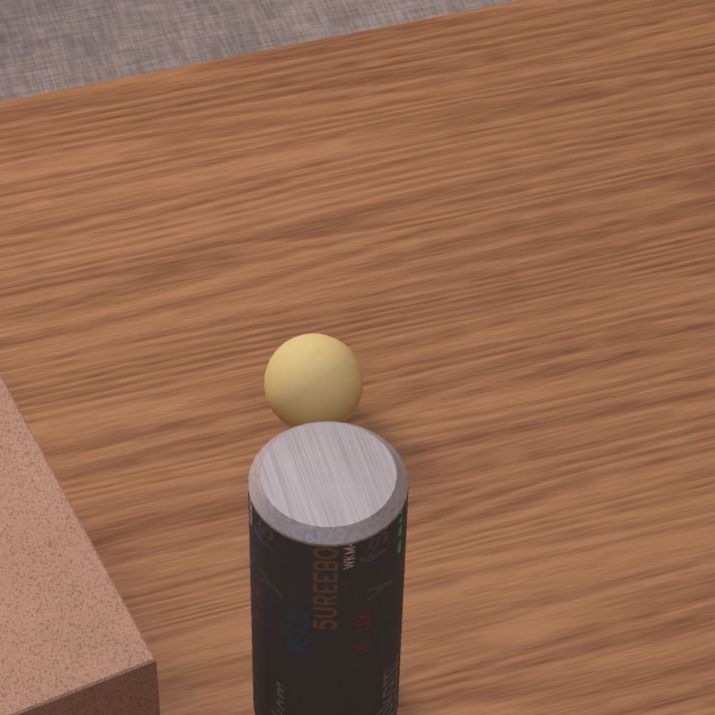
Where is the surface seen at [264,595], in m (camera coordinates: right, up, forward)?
(-0.032, -0.081, 0.849)

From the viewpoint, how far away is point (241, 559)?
0.97 m

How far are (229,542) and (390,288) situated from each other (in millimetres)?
153

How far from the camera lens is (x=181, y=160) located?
3.690 ft

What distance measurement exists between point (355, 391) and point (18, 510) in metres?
0.16

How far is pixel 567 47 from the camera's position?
1182 millimetres

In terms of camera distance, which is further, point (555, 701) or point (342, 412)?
point (342, 412)

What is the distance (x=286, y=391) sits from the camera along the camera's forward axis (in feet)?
3.25

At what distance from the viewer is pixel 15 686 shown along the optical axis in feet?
2.78

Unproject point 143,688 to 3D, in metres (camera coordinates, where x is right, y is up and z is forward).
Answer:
(-0.074, -0.114, 0.863)

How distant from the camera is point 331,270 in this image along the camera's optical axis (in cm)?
107.9

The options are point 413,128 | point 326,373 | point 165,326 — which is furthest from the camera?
point 413,128

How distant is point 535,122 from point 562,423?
18.3cm

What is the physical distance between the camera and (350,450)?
833mm

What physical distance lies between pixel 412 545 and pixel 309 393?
72 mm

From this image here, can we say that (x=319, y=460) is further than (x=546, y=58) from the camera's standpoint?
No

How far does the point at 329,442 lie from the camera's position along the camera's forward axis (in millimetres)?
836
